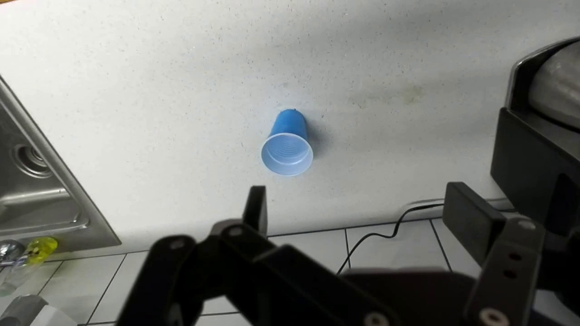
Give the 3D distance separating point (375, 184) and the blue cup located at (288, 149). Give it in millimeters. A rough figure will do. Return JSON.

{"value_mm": 244}

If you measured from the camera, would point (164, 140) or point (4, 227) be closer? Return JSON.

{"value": "point (164, 140)"}

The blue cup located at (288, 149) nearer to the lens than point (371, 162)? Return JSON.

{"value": true}

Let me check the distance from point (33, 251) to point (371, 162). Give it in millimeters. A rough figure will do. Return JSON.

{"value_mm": 917}

